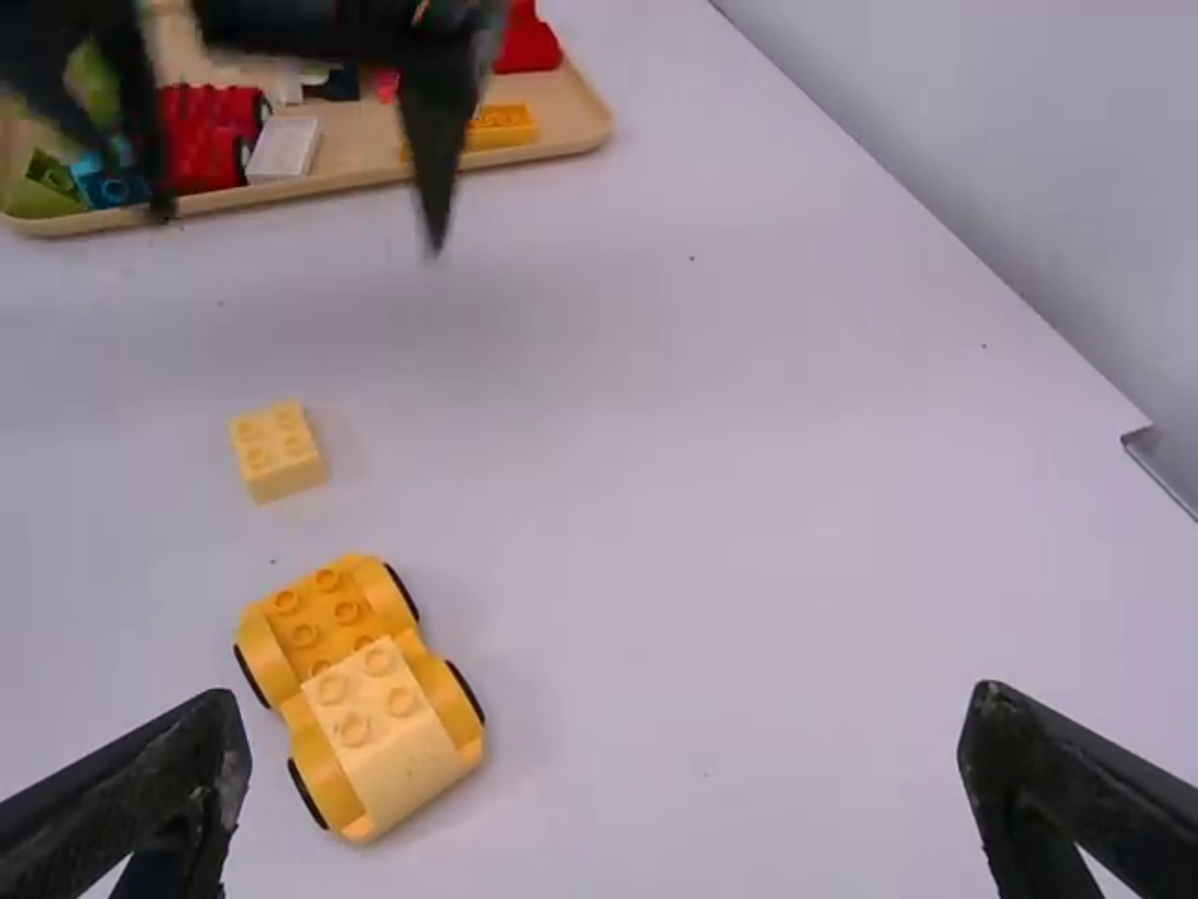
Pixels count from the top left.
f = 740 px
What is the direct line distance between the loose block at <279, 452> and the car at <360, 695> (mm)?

About 126 mm

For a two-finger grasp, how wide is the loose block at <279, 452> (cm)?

About 3.3 cm

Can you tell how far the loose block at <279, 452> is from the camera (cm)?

About 31.2 cm

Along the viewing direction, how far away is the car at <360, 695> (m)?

About 0.233 m

